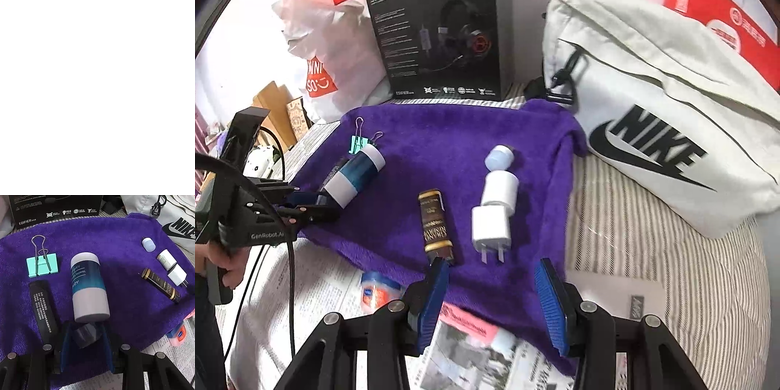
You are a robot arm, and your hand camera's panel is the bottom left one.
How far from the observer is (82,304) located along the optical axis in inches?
4.16

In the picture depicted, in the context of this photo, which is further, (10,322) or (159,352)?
(10,322)

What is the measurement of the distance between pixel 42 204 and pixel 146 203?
9.21 inches

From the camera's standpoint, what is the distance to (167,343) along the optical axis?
140 millimetres

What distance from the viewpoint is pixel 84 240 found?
19.2cm

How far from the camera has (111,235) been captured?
0.211 m

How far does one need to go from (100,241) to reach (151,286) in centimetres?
11.8

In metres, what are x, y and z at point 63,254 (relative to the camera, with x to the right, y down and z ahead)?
(-0.051, -0.059, 0.171)

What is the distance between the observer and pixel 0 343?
2.85 inches

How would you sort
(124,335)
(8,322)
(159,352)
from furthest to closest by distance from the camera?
(124,335) > (8,322) > (159,352)

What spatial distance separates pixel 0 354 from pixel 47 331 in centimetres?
5.5

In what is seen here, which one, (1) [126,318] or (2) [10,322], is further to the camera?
(1) [126,318]

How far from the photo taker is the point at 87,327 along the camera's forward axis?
104 mm

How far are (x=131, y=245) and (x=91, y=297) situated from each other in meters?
0.159

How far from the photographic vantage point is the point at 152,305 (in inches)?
6.22

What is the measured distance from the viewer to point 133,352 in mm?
69

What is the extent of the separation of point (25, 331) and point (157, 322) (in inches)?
6.45

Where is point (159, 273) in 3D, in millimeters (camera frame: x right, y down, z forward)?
(114, -34, 192)

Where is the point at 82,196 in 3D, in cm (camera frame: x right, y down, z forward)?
(-2.6, -21.6, 20.1)

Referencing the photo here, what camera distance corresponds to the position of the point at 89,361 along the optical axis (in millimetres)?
109

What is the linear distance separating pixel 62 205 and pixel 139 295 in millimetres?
240

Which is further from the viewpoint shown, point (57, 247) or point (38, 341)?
point (57, 247)

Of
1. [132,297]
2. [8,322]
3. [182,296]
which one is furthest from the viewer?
[182,296]
